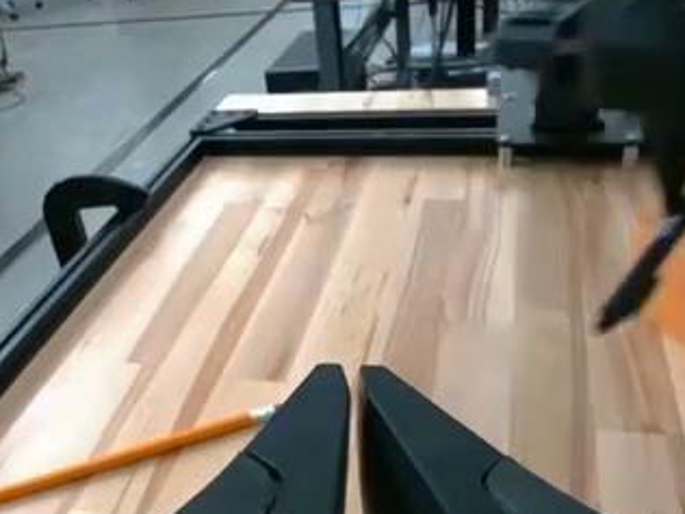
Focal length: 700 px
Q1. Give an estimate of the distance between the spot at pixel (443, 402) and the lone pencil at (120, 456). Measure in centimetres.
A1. roughly 18.9 centimetres

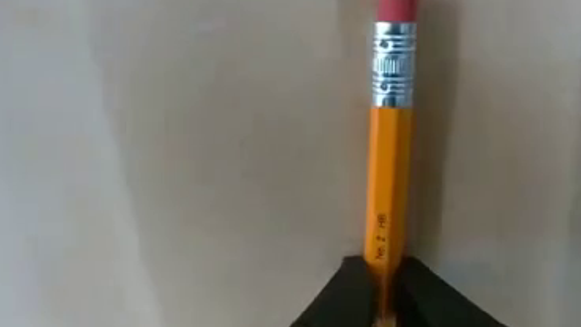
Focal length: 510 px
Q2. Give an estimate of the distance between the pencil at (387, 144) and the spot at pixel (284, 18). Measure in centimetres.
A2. roughly 2.9 centimetres

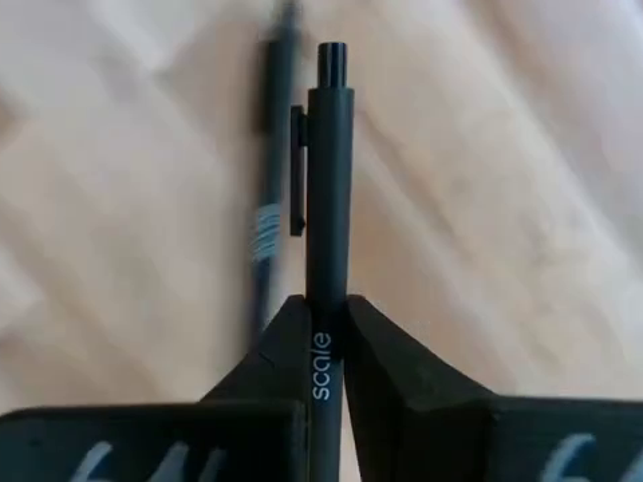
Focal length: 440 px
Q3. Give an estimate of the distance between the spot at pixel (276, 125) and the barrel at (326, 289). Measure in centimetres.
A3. roughly 7.4 centimetres

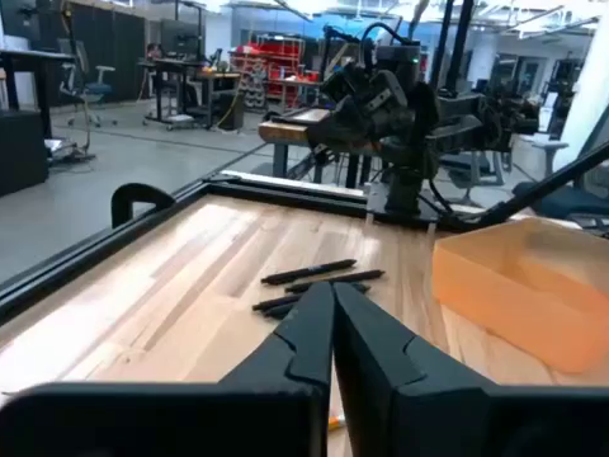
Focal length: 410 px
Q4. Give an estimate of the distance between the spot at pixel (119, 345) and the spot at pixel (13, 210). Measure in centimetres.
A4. roughly 327.7 centimetres

